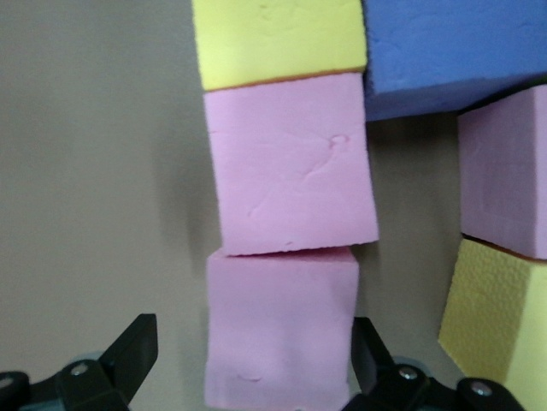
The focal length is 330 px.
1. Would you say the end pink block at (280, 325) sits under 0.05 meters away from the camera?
No
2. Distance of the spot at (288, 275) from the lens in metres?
0.126 meters
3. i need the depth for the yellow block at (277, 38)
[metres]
0.118 meters
